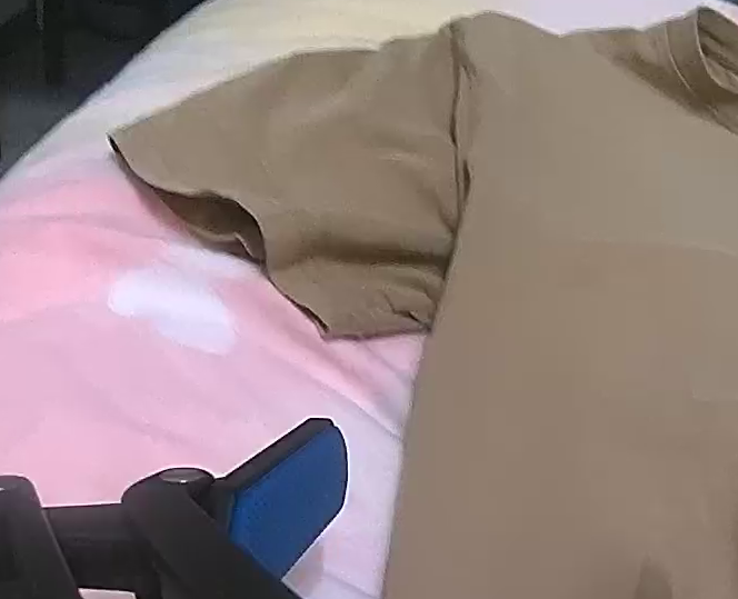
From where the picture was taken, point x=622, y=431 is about 257 millimetres away.
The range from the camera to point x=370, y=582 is 213 millimetres.
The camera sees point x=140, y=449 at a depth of 236 millimetres.
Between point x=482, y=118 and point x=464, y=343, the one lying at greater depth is point x=482, y=118.
